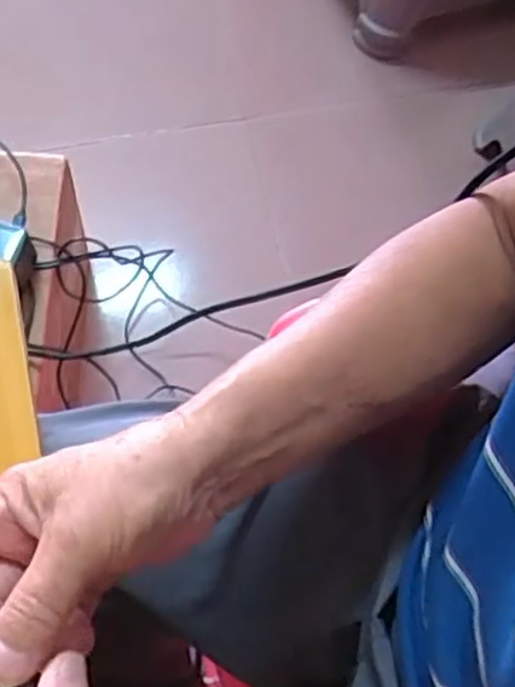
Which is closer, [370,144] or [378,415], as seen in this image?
[378,415]

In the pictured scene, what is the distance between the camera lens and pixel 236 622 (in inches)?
18.79

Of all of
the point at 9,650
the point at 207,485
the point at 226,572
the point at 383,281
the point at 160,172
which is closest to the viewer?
the point at 9,650

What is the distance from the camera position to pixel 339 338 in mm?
375

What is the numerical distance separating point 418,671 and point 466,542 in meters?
0.10

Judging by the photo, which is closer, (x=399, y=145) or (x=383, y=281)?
(x=383, y=281)

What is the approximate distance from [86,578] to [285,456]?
0.11 m

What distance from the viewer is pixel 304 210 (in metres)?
1.14

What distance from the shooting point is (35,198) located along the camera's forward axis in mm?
769

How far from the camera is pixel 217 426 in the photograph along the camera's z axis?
1.094 feet

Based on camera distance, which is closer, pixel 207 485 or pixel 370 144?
pixel 207 485

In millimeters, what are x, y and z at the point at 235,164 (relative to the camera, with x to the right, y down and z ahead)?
(-33, -255, 1097)

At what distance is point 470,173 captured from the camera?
1.18 metres

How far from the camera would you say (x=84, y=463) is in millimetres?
319

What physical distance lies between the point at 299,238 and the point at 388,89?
10.00 inches

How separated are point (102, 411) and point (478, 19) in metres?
0.95

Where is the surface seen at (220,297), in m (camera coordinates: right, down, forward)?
(-0.056, -0.068, 1.144)

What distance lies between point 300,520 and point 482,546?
4.53 inches

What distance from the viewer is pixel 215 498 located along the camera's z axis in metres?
0.34

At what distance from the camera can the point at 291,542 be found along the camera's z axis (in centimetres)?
47.4

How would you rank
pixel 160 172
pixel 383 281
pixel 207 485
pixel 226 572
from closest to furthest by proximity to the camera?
1. pixel 207 485
2. pixel 383 281
3. pixel 226 572
4. pixel 160 172

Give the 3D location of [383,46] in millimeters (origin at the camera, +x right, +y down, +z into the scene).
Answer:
(184, -436, 1135)

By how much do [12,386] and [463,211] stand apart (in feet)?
0.90
